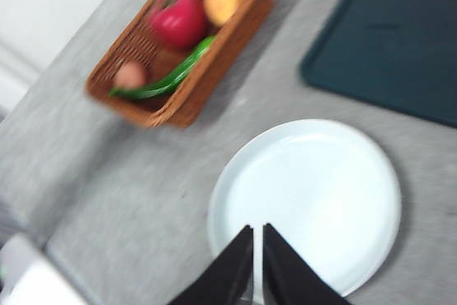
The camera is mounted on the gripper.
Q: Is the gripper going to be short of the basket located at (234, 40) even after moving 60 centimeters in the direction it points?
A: Nope.
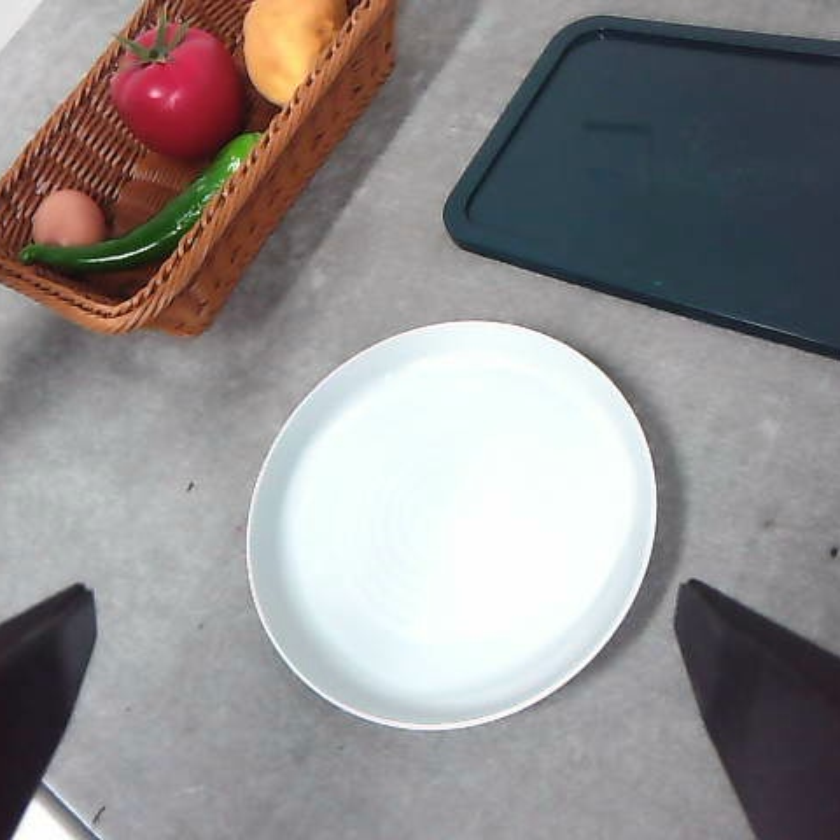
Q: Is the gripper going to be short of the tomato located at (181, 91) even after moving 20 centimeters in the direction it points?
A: Yep.
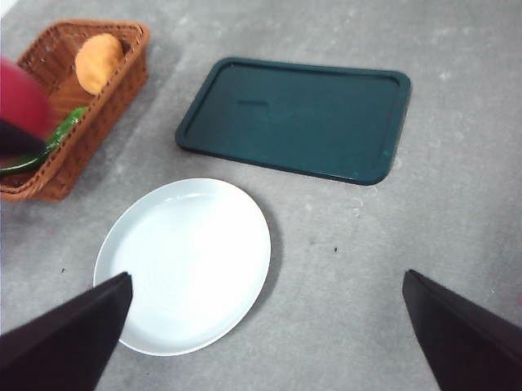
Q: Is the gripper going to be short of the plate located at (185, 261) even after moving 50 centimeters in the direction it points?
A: Nope.
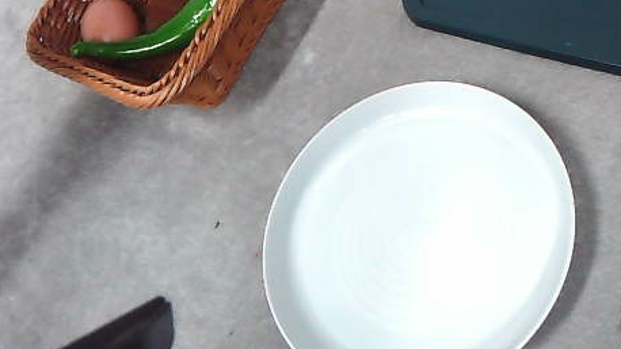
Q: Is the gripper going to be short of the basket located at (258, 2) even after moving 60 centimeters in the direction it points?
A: Nope.
